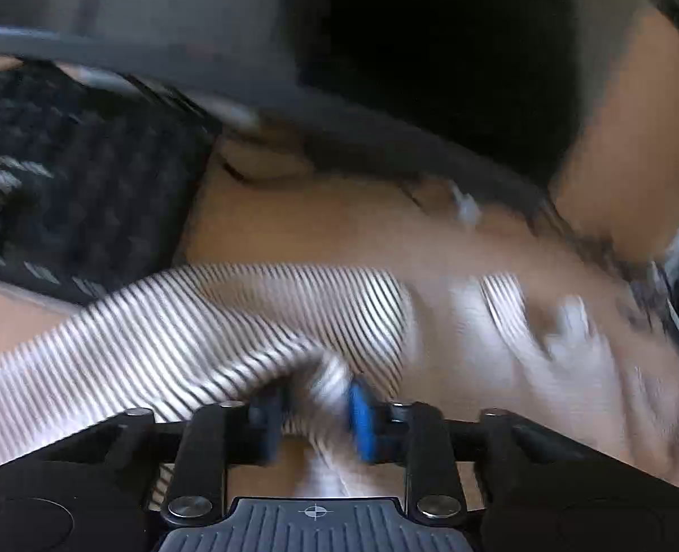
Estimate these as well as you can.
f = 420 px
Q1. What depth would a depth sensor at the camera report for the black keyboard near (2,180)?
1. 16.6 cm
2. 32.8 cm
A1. 1. 16.6 cm

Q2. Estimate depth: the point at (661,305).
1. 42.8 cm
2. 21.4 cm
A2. 1. 42.8 cm

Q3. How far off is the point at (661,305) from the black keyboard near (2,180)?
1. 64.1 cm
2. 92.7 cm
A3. 1. 64.1 cm

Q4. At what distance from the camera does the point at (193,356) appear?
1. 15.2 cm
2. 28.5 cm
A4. 1. 15.2 cm

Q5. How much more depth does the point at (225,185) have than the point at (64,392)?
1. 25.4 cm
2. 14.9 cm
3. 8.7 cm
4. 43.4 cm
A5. 2. 14.9 cm

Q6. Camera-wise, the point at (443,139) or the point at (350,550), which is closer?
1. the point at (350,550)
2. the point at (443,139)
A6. 1. the point at (350,550)

